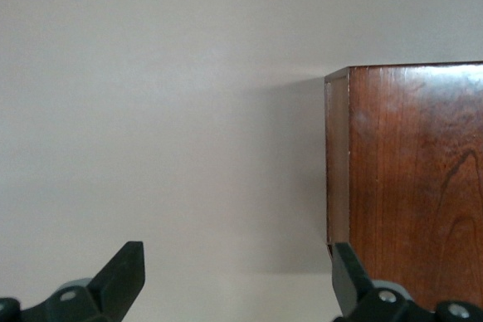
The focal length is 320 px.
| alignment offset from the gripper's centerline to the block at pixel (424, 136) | Right: 23 cm, up: 4 cm |
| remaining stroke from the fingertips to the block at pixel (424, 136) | 26 cm |
